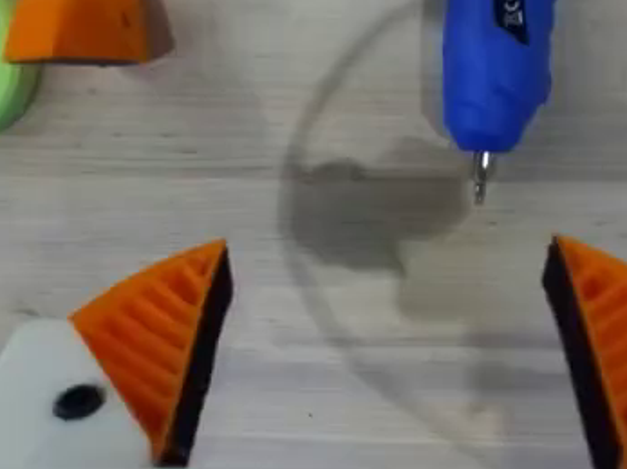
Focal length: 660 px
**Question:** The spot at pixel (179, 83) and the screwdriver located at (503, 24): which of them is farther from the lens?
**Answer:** The spot at pixel (179, 83)

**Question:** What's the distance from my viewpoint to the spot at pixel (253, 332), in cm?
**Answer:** 36 centimetres

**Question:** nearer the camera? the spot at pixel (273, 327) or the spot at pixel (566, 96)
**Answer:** The spot at pixel (566, 96)

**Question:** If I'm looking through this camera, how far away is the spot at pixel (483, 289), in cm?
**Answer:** 33 centimetres

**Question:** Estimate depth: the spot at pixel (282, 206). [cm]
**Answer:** 34 centimetres

